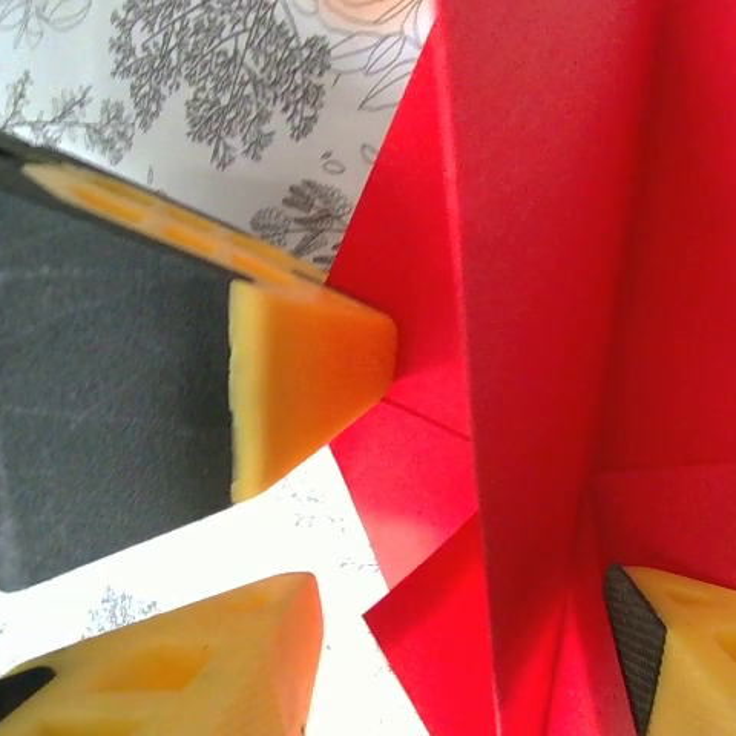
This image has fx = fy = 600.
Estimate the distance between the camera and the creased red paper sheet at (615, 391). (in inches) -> 4.1
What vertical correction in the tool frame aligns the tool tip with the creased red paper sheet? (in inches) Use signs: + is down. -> -1.0
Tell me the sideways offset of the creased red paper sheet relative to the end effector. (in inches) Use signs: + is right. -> +1.0
